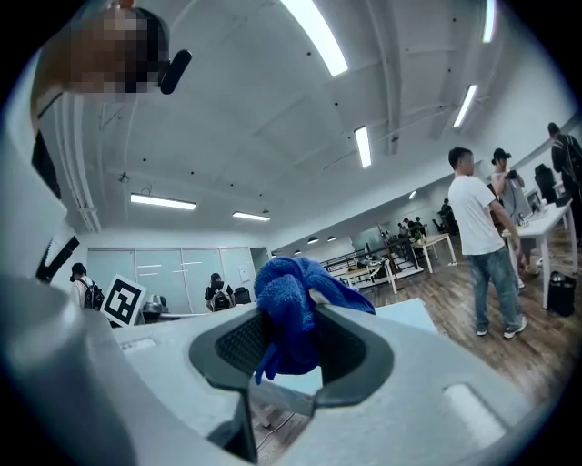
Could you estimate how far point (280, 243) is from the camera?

Roughly 5.23 m

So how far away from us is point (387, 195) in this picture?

Roughly 3.34 m

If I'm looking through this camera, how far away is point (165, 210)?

Roughly 2.75 m

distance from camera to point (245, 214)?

Roughly 3.34 m

